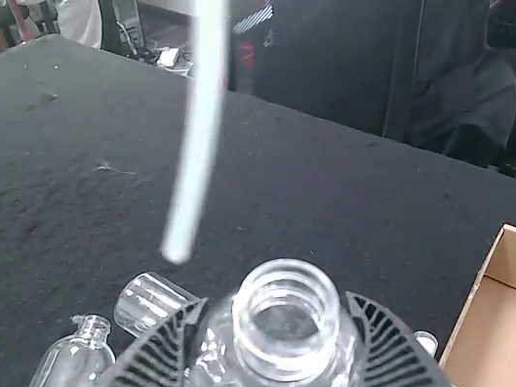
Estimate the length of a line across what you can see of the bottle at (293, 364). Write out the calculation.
Real size ≈ 3.8 cm
Edges: (195, 364), (359, 364)
Apparent size = 359 − 195 = 164 px
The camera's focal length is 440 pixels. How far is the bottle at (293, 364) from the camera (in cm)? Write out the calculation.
Depth = focal length × real size ÷ apparent size = 440 × 3.8 ÷ 164 = 10.2 cm
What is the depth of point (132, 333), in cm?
29.1
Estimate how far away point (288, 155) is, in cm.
42.8
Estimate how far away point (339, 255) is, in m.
0.34
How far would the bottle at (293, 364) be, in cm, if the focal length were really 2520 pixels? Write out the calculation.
Depth = focal length × real size ÷ apparent size = 2520 × 3.8 ÷ 164 = 58.4 cm
